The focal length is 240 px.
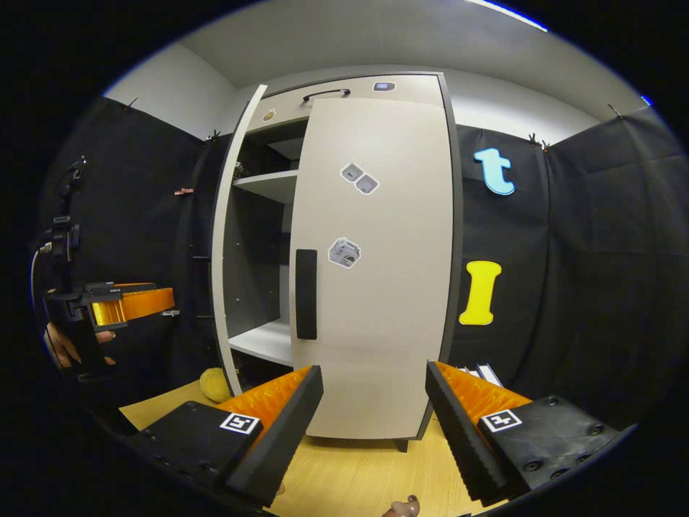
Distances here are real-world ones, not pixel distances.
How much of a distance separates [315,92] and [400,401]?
0.771 metres

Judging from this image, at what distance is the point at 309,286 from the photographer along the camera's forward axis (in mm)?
333

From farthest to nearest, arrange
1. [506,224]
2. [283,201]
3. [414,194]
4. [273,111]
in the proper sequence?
[506,224], [283,201], [273,111], [414,194]

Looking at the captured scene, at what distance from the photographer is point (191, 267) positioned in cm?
79.9

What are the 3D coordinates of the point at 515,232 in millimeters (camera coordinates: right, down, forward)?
(732, -136, 783)

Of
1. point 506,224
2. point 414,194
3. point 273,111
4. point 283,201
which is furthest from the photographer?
point 506,224

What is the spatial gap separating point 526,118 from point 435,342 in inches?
57.28

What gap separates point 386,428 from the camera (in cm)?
34.2

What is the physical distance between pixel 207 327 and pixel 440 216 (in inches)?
38.65

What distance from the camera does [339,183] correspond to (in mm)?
336

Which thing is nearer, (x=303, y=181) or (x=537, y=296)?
(x=303, y=181)

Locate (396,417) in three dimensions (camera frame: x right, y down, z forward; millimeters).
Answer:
(91, 353, 339)

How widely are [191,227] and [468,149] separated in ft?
4.183

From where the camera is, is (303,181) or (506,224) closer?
(303,181)

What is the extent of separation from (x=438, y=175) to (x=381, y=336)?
0.304 metres

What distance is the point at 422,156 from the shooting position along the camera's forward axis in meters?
0.322

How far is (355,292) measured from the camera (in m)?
0.339

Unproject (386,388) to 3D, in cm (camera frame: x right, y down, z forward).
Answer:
(6.7, 26.0, 33.8)

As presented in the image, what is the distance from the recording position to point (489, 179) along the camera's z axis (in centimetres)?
80.1

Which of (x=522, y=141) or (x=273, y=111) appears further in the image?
(x=522, y=141)

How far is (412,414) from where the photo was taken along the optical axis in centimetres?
33.5

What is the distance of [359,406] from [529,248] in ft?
3.166

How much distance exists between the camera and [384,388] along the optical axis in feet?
1.111
